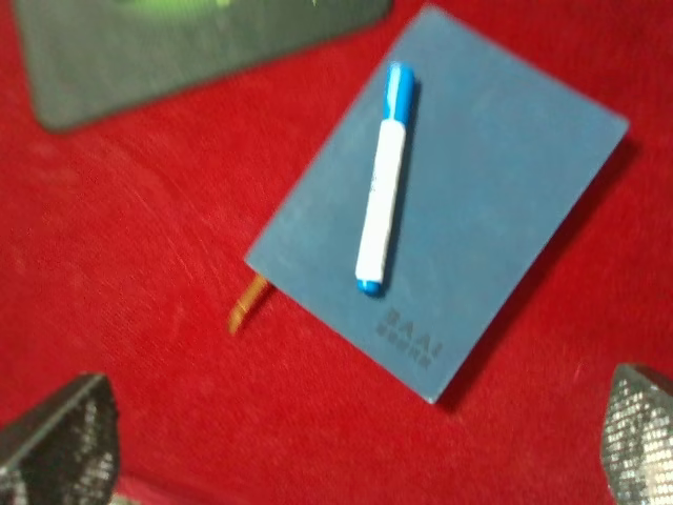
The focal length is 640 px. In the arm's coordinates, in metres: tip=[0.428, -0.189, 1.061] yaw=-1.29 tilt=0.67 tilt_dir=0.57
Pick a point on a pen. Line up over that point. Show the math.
Pen: at (370, 267)
Where the gripper would land: (431, 409)
Gap right in the image ≈ -0.034 m
Gap up in the image ≈ 0.086 m
Image right, in the arm's axes = (cos(yaw), sin(yaw)) = (cos(-1.29), sin(-1.29)) = (0.277, -0.961)
Image up, in the arm's axes = (-sin(yaw), cos(yaw)) = (0.961, 0.277)
Move = gap right × image right + gap up × image up = -0.034 × (0.277, -0.961) + 0.086 × (0.961, 0.277) = (0.073, 0.056) m
Goal = tip + move = (0.428, -0.189) + (0.073, 0.056) = (0.501, -0.133) m
Length of the move = √(0.073² + 0.056²) = 0.092 m
Lined up before moving (within 0.02 m)? 0.092 ≥ 0.02, so no
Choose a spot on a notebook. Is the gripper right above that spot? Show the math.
Notebook: at (508, 146)
Where the gripper would land: (431, 409)
Gap right in the image ≈ 0.056 m
Gap up in the image ≈ 0.165 m
Image right, in the arm's axes = (cos(yaw), sin(yaw)) = (cos(-1.29), sin(-1.29)) = (0.277, -0.961)
Image up, in the arm's axes = (-sin(yaw), cos(yaw)) = (0.961, 0.277)
Move = gap right × image right + gap up × image up = 0.056 × (0.277, -0.961) + 0.165 × (0.961, 0.277) = (0.174, -0.008) m
Goal = tip + move = (0.428, -0.189) + (0.174, -0.008) = (0.602, -0.197) m
Length of the move = √(0.174² + (-0.008)²) = 0.174 m
Lined up (within 0.02 m)? 0.174 ≥ 0.02, so no
